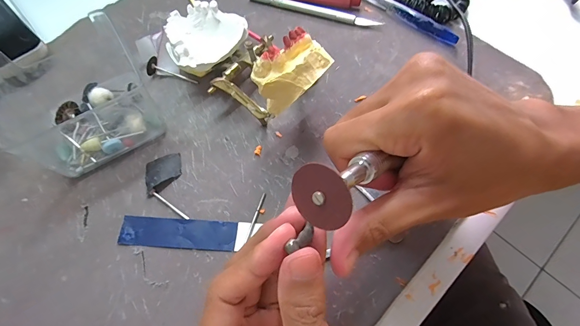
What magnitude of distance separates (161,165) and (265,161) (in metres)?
0.082

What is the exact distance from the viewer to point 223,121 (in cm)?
27.4

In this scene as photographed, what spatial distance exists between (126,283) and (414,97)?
0.213 m

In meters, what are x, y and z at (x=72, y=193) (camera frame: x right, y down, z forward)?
(-0.169, 0.024, 0.249)

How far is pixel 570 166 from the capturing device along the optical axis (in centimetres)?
17.0

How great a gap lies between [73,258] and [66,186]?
5.9cm

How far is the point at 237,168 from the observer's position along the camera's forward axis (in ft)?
0.831

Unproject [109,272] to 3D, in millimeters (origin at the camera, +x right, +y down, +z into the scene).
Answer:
(-124, 76, 220)

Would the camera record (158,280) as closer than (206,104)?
Yes

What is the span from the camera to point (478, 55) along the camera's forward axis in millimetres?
294

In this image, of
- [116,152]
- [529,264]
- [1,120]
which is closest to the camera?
[1,120]

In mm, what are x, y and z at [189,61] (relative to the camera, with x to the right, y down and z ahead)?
(-81, -82, 260)

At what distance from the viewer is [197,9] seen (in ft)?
0.930

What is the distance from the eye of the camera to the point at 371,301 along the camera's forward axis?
0.207 meters

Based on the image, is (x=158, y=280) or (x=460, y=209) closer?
(x=460, y=209)

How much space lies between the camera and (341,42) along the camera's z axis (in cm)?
30.7

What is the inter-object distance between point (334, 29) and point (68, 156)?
0.260 metres

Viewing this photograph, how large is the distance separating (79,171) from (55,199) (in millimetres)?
28

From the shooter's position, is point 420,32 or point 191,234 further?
point 420,32

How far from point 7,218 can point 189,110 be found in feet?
0.519

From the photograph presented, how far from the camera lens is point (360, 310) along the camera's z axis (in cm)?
20.5

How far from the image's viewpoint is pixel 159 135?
0.884ft

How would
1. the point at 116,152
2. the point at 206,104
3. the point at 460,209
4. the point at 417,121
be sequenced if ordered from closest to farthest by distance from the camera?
the point at 417,121
the point at 460,209
the point at 116,152
the point at 206,104
